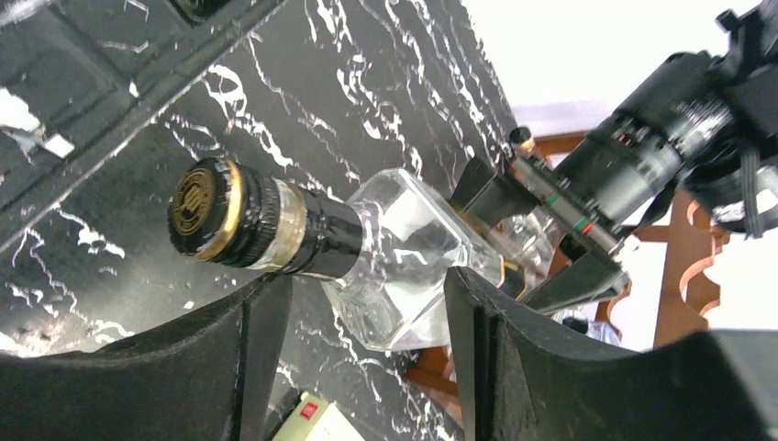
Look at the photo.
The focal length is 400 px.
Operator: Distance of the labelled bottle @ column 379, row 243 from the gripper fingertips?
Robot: Estimated at 0.7 inches.
